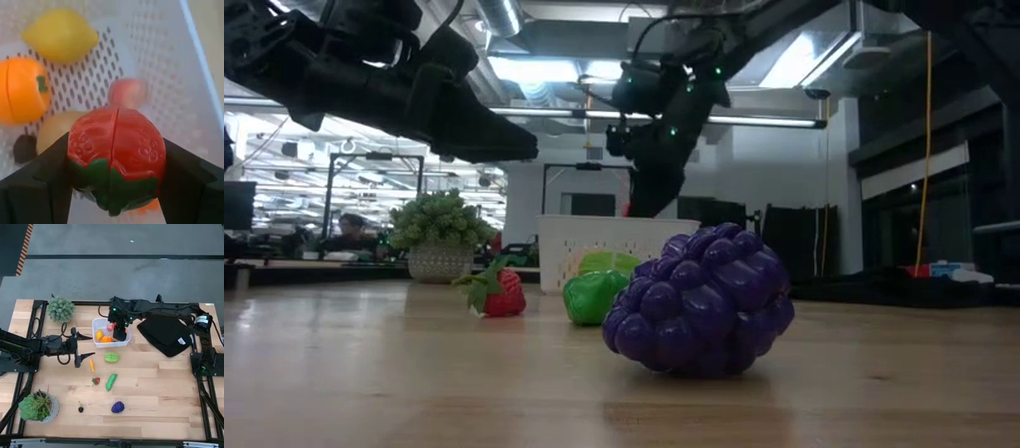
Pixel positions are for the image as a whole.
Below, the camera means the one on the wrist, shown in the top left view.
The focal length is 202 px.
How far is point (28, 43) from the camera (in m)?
0.156
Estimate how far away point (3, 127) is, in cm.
15.2
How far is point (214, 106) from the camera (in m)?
0.119
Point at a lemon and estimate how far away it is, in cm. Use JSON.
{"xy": [60, 34], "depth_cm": 14.8}
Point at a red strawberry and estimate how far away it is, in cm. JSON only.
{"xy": [116, 155], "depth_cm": 7.1}
